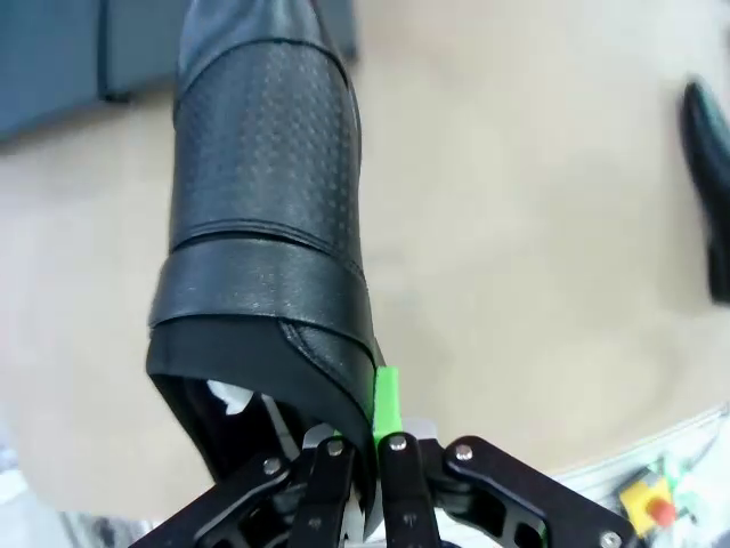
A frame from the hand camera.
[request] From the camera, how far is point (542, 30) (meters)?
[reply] About 0.355 m
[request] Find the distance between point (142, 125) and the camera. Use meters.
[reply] About 0.335 m
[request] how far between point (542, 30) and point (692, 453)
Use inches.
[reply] About 26.6 in
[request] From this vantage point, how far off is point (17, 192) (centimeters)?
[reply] About 32.7 cm
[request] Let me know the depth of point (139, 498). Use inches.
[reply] About 13.4 in
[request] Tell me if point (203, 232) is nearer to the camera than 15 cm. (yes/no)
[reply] Yes
